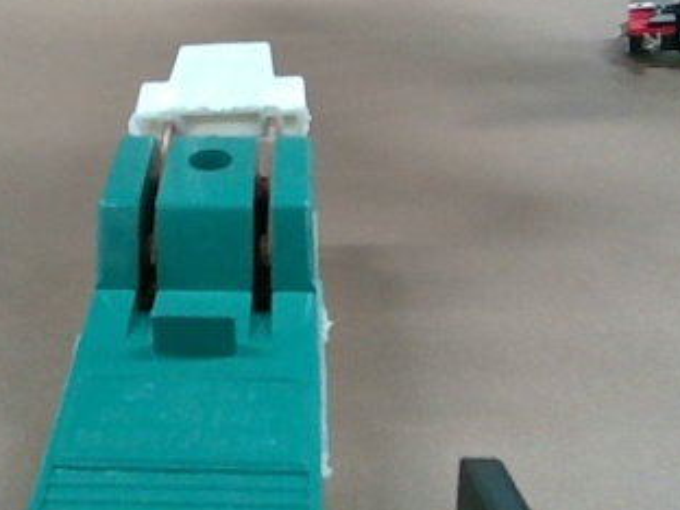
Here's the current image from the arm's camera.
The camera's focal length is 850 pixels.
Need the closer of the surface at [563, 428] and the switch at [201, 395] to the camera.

The switch at [201, 395].

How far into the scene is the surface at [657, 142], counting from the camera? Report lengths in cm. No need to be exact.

28 cm.

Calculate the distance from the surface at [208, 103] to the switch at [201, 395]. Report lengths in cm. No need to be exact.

7 cm.

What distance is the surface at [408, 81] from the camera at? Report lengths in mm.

315 mm.

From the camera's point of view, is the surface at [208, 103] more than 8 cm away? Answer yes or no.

Yes.

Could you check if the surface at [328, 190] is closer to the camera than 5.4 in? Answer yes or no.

No.

